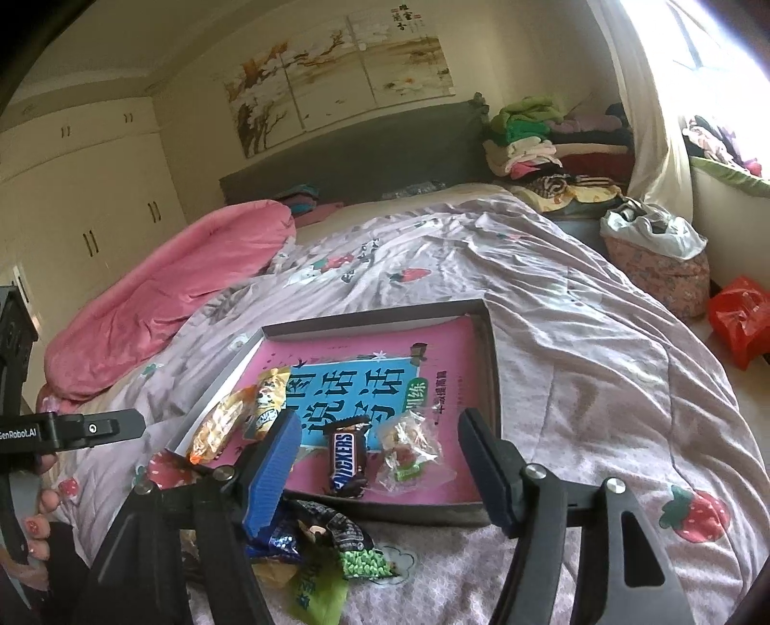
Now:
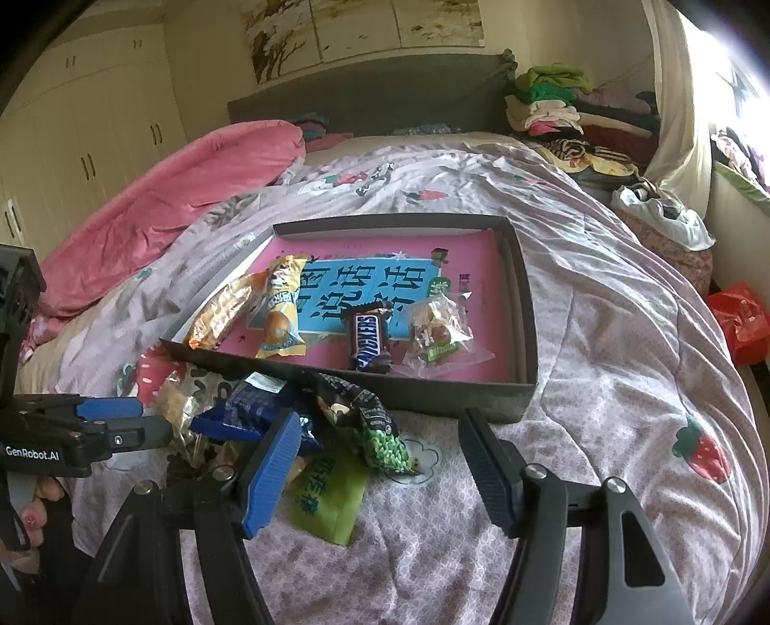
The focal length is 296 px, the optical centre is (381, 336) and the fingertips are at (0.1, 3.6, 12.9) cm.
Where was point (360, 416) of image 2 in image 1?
[332, 540]
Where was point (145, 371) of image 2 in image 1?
[155, 477]
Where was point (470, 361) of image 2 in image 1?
[433, 482]
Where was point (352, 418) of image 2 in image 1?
[328, 539]
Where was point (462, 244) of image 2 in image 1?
[442, 334]
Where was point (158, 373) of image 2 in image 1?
[167, 479]
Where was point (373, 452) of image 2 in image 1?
[343, 570]
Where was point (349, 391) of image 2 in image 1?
[324, 515]
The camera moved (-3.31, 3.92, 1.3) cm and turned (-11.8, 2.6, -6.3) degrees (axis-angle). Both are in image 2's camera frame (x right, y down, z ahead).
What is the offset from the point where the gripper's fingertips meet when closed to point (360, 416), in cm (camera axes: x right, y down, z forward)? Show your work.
In image 1: (332, 540)
Lens distortion: too large to triangulate
Estimated depth ~ 14.4 cm
Right of the camera = (x - centre x) * depth / focal length = (360 - 381) * 14.4 / 296 = -1.0 cm
Down from the camera = (y - centre y) * depth / focal length = (416 - 336) * 14.4 / 296 = 3.9 cm
From the fingertips = (right, down, depth) - fingertips = (-1.0, 3.9, 14.4) - (0.1, 3.6, 12.9) = (-1.1, 0.3, 1.5) cm
Is that point where the fingertips would close? maybe
